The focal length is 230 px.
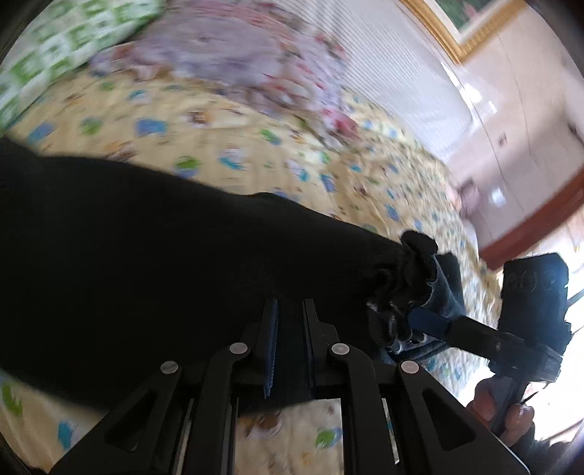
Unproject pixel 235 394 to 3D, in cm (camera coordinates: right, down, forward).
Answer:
(-1.9, 5.2, 6.1)

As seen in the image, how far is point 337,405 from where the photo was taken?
13.8 centimetres

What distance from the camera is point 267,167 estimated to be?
0.760 ft

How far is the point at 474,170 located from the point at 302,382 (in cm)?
178.4

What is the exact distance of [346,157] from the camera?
1.184ft

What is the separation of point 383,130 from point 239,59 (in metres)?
0.443

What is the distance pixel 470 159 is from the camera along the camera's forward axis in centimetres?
110.0

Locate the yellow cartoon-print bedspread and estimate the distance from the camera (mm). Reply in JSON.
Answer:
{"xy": [256, 151], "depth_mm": 233}

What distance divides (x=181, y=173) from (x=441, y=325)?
0.830ft

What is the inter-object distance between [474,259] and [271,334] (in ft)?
2.252

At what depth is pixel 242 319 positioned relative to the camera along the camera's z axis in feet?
0.401

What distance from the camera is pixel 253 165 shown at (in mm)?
223

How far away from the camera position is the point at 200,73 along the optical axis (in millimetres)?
239

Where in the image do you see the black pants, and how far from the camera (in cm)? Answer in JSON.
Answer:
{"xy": [153, 249], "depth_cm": 10.7}

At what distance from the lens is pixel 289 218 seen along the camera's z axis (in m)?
0.169

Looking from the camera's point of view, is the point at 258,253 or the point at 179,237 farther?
the point at 258,253

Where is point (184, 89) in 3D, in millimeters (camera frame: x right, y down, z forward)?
(-130, -183, 214)

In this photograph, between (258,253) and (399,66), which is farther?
(399,66)
